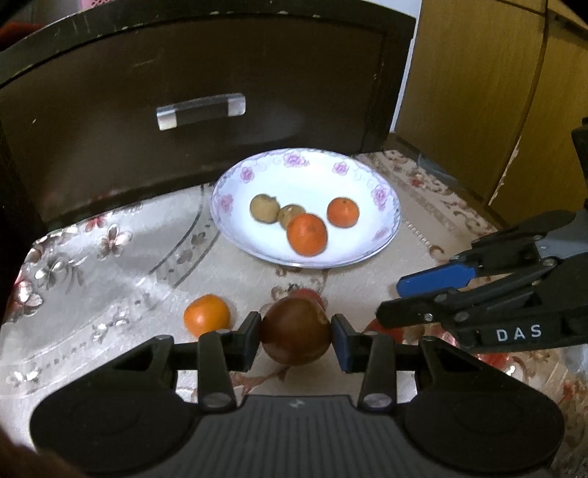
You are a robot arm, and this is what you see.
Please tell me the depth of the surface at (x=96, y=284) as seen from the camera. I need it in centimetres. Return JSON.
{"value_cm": 19.9}
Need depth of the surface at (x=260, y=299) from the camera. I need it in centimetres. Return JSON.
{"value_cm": 21.2}
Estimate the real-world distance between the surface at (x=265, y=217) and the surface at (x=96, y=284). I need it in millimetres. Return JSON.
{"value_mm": 172}
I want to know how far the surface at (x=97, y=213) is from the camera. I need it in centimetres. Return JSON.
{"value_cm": 25.6}
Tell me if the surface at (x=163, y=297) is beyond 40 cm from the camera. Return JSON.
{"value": false}
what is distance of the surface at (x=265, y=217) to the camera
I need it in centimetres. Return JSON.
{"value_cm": 25.0}
